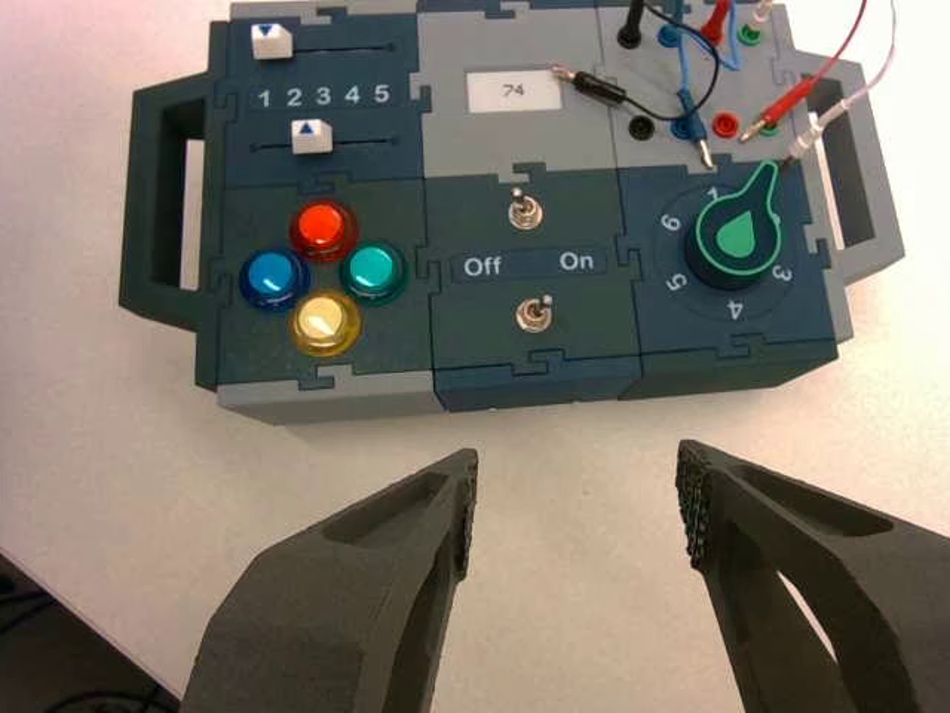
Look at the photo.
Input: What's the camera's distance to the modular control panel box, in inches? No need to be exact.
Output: ~12 inches.
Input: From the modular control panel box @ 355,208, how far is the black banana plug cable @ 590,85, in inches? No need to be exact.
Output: ~5 inches.
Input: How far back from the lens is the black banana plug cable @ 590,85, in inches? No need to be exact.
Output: ~13 inches.
